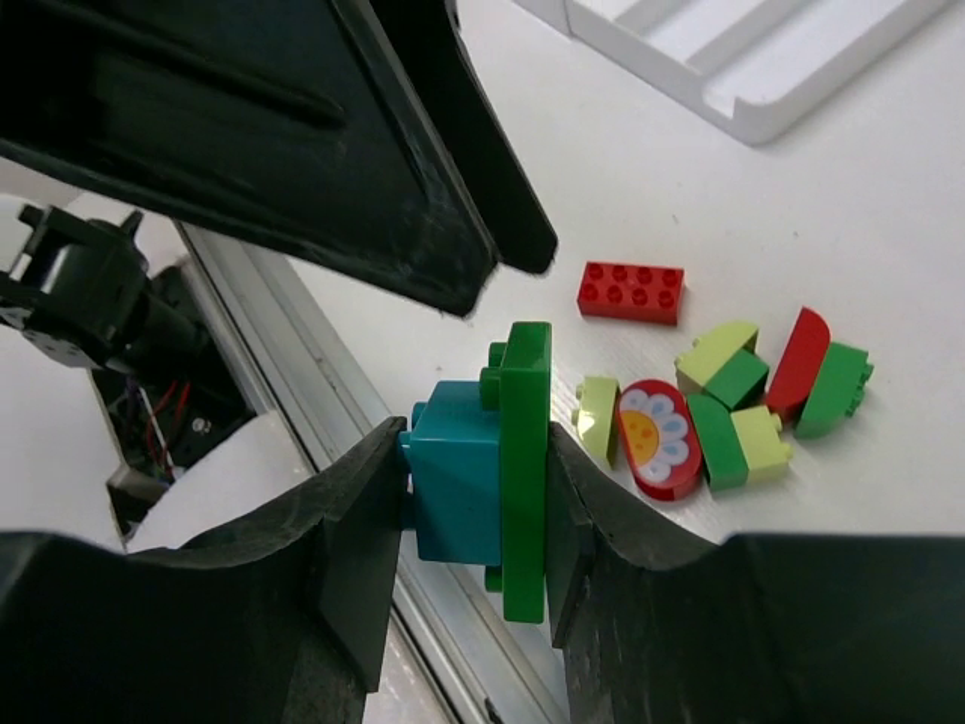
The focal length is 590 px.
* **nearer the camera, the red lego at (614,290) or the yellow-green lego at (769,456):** The yellow-green lego.
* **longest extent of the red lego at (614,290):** 6 cm.
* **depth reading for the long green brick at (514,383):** 12 cm.
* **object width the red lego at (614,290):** 3 cm.
